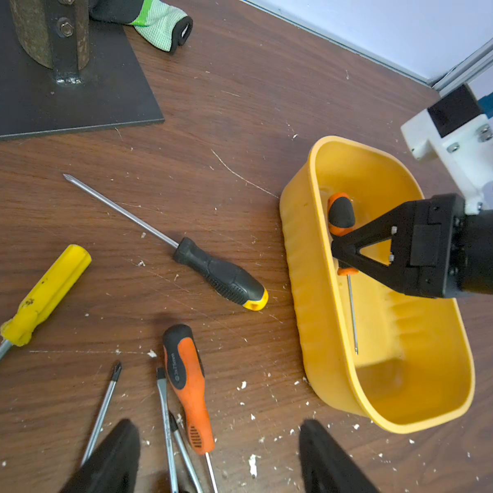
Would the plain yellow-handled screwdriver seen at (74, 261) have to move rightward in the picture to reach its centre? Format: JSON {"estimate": "yes"}
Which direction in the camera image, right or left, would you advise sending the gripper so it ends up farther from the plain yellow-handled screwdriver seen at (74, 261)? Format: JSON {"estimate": "right"}
